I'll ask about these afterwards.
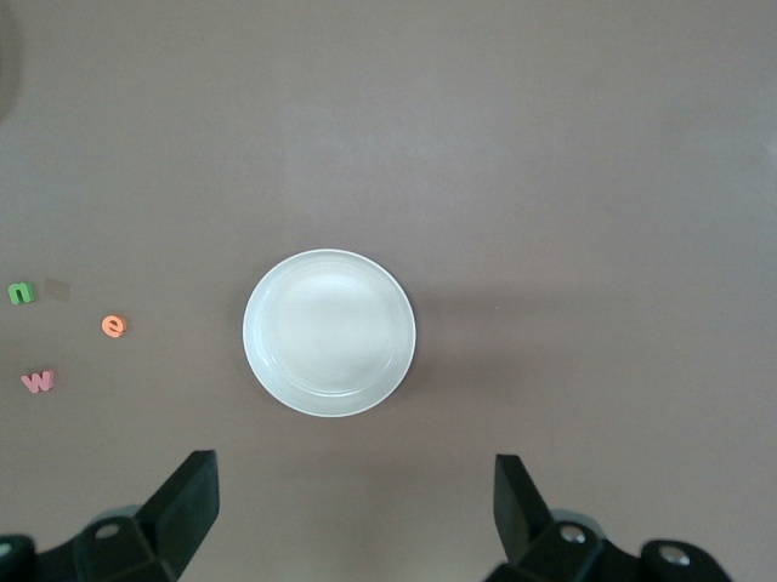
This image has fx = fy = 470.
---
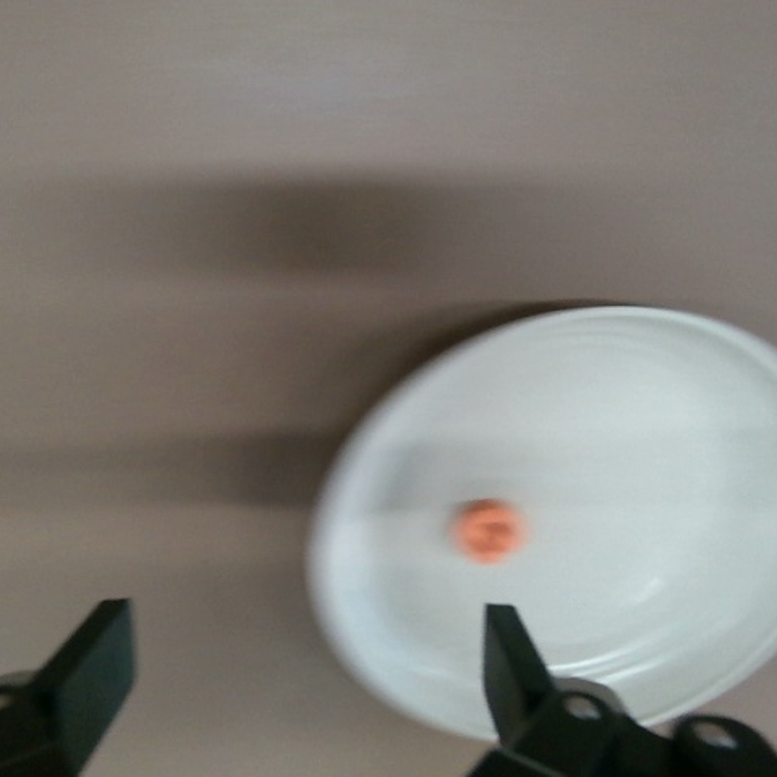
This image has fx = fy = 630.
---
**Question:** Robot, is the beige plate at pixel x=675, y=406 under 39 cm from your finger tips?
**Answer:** yep

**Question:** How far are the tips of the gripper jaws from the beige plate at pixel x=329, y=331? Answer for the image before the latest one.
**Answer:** about 40.0 cm

